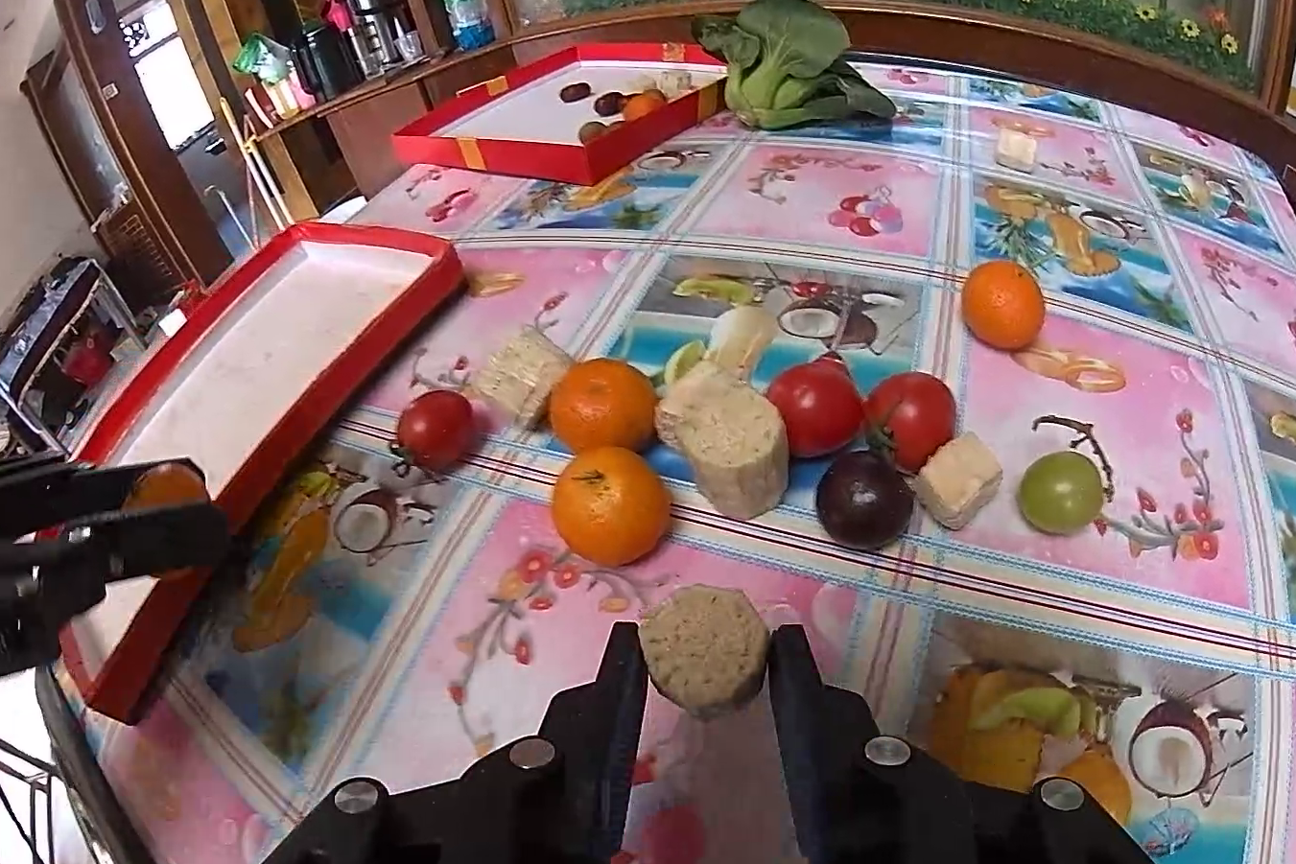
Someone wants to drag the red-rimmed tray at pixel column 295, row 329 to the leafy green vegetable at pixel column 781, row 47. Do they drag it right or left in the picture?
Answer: Right.
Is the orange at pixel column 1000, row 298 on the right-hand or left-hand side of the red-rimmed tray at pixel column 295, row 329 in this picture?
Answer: Right.
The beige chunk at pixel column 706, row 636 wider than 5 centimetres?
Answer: No.
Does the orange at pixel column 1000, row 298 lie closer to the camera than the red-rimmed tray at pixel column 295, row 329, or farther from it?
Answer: Closer.
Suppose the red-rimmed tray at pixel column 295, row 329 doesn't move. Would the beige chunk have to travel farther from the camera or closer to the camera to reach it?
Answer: Farther.
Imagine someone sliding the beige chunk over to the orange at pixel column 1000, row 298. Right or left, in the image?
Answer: Right.
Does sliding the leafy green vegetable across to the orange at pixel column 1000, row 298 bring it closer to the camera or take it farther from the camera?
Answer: Closer.
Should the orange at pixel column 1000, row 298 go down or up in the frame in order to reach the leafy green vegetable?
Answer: Up.
